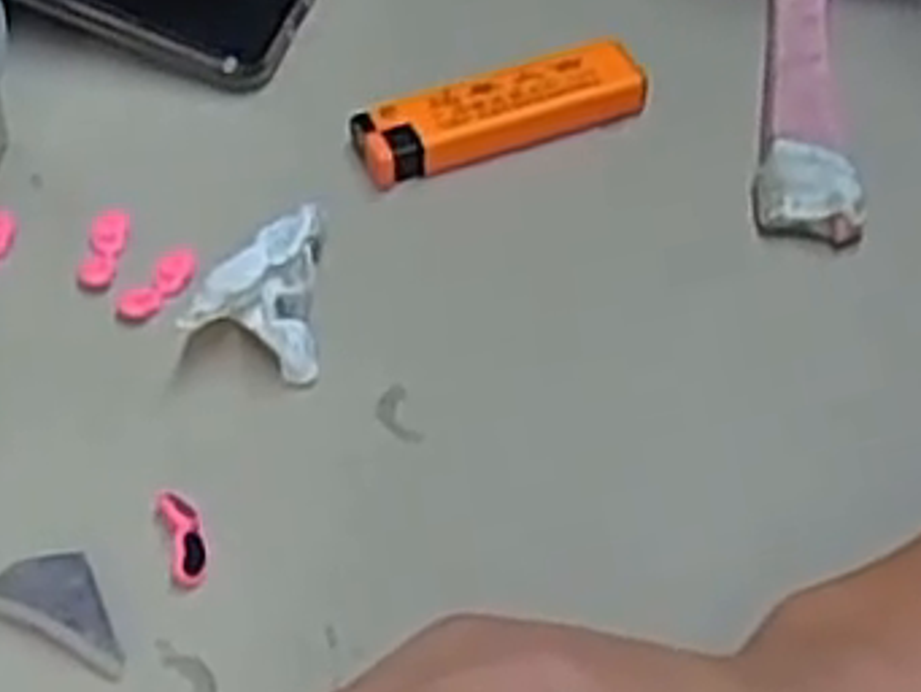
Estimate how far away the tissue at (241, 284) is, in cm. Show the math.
Edge pixels: (303, 205), (302, 387)
Real size: about 4.5 cm
Apparent size = sqrt((303 - 302)^2 + (387 - 205)^2) = 182 px
Focal length: about 1730 px
Distance = focal length * real size / apparent size = 1730 * 4.5 / 182 = 42.8 cm
